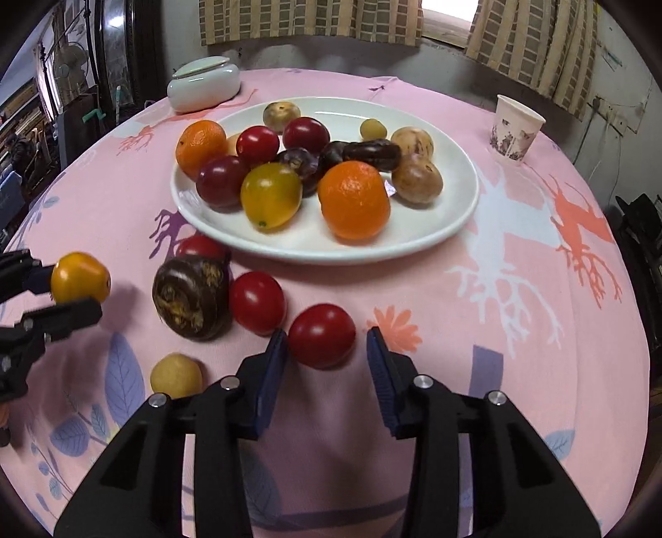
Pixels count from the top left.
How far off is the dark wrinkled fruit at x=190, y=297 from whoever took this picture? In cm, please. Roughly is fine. About 11 centimeters.
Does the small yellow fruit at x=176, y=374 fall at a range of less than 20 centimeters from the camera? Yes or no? yes
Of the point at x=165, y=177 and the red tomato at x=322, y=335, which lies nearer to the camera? The red tomato at x=322, y=335, it seems.
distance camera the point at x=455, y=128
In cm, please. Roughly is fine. That's 29 centimeters.
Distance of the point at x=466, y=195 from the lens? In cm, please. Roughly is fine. It's 16 centimeters away.
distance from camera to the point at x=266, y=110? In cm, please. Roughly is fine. Around 23 centimeters.
